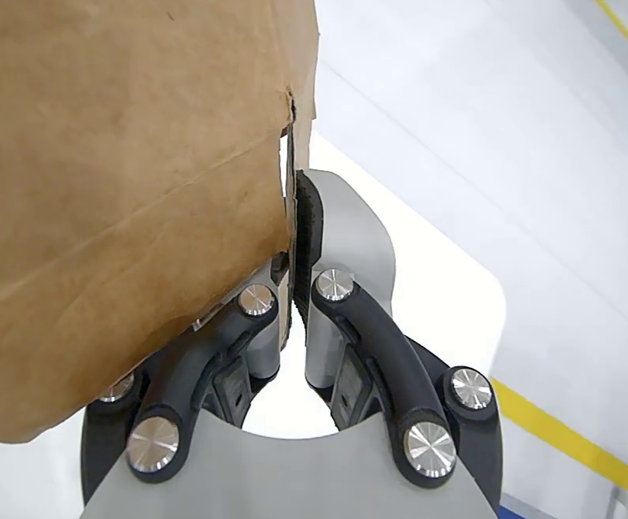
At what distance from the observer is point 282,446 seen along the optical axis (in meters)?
0.066

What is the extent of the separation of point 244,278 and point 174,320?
2.0 cm

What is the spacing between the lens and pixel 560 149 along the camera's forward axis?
1694mm

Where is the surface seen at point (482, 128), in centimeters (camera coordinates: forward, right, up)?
(148.5, 66.8, 51.8)

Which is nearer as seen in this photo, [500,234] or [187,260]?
[187,260]

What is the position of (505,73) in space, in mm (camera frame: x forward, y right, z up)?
(1572, 844, 811)

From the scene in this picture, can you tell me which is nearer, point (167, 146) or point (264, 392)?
point (167, 146)

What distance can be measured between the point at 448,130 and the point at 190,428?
152.9cm

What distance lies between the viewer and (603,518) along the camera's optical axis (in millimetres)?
1646

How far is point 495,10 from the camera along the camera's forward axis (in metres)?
1.581

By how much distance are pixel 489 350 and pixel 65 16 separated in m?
0.536

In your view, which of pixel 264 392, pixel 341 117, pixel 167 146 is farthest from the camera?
pixel 341 117

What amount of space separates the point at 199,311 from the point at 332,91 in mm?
1252

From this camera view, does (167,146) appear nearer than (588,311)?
Yes

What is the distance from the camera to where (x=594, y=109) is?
6.057ft

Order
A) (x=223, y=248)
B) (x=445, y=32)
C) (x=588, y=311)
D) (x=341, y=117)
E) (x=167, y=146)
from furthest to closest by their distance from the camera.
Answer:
(x=588, y=311)
(x=445, y=32)
(x=341, y=117)
(x=223, y=248)
(x=167, y=146)

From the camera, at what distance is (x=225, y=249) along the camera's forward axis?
88 millimetres

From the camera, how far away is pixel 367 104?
1.261 meters

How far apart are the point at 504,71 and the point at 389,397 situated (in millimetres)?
1906

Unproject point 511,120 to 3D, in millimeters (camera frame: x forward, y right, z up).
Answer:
(1567, 844, 587)

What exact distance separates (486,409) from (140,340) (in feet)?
0.224

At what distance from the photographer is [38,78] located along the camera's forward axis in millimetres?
43

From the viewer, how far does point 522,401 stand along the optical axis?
4.837 feet
